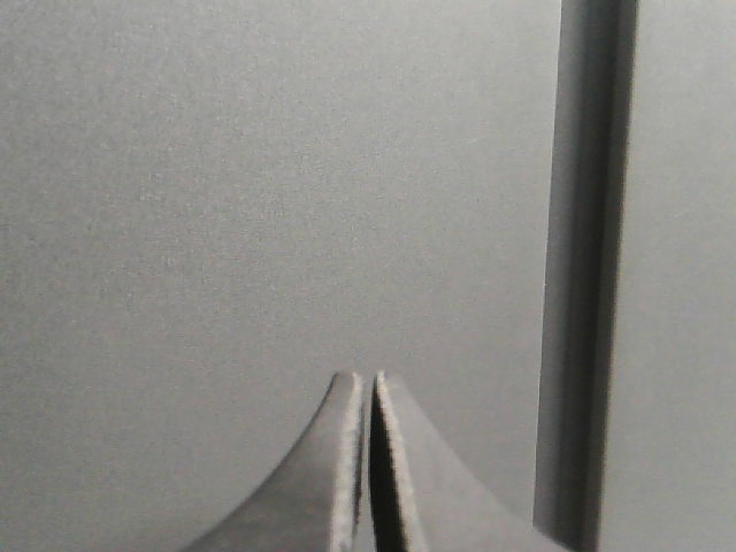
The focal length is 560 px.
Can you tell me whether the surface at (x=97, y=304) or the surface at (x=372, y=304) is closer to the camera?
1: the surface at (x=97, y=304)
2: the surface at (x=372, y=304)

1: the surface at (x=97, y=304)

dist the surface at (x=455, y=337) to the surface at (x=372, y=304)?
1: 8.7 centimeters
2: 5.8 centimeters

1: 8.7 centimeters

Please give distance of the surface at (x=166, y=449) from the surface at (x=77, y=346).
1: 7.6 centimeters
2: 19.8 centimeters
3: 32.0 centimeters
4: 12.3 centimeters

1: 7.6 centimeters

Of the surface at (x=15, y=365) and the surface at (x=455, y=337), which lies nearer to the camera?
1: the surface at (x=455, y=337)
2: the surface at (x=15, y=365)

2: the surface at (x=15, y=365)

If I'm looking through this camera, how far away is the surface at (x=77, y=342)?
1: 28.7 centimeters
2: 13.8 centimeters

1: 28.7 centimeters

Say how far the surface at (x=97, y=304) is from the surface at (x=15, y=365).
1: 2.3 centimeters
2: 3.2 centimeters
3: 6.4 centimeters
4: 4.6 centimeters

4: 4.6 centimeters

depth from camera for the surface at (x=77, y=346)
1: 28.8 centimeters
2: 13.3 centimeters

1: 28.8 centimeters

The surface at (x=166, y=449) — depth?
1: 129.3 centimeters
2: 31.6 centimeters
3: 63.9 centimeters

2: 31.6 centimeters

